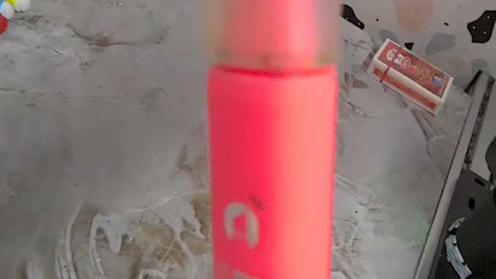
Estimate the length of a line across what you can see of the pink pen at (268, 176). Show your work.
True span ≈ 1.3 cm
Edge pixels: (212, 178), (333, 175)
Span in pixels = √((333 − 212)² + (178 − 175)²) = 121 px
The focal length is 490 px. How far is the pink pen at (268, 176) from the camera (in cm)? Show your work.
Depth = focal length × true span ÷ span in pixels = 490 × 1.3 ÷ 121 = 5.3 cm
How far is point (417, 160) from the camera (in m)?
0.49
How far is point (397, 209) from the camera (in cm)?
43.3
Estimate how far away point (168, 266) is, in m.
0.33
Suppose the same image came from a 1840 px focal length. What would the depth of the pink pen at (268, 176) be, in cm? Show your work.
Depth = focal length × true span ÷ span in pixels = 1840 × 1.3 ÷ 121 = 19.8 cm
